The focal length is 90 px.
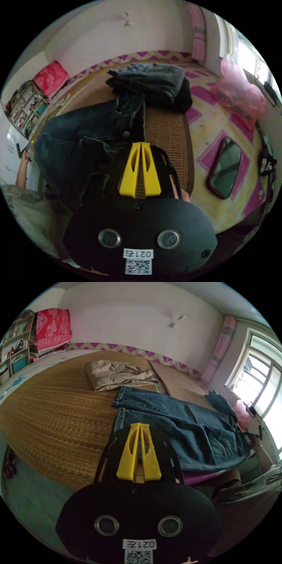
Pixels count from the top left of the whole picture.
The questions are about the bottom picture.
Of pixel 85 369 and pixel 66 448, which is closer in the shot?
pixel 66 448

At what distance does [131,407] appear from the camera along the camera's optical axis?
0.417m

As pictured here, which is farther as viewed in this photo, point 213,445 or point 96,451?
point 213,445

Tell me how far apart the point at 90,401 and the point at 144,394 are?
1.018 ft

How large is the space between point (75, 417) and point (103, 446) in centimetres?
17.7

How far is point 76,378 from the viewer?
1.640 feet

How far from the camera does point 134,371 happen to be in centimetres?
68.7

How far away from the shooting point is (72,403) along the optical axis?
35.1 centimetres

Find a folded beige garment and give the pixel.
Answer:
(118, 375)

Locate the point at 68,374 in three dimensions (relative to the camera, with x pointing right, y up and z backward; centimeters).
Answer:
(-59.5, 40.1, -53.0)

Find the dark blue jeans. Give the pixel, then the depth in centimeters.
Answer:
(181, 420), 47.5 centimeters

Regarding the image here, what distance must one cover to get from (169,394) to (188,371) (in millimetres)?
2343

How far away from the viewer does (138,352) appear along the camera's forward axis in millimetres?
1907

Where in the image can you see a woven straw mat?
(57, 411)

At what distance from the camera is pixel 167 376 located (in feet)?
3.716

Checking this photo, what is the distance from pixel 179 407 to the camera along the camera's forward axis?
59.8 cm

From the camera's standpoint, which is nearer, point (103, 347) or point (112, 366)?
point (112, 366)

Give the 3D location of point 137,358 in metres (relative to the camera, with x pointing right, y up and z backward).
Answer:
(-0.068, 1.303, -1.562)

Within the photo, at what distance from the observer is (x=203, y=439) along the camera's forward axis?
414 millimetres

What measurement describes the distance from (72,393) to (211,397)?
1502mm
